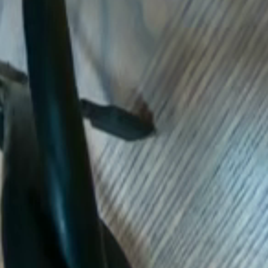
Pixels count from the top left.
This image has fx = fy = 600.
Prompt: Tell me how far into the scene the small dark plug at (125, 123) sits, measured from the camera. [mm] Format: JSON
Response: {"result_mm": 237}

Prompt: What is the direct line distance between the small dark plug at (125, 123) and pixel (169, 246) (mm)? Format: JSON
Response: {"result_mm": 54}

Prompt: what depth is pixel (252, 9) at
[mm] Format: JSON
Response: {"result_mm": 218}

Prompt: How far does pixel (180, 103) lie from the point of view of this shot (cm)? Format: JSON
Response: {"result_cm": 23.1}

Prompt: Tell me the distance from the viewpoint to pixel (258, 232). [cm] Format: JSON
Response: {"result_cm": 23.6}

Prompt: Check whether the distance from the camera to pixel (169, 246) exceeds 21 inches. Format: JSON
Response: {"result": false}

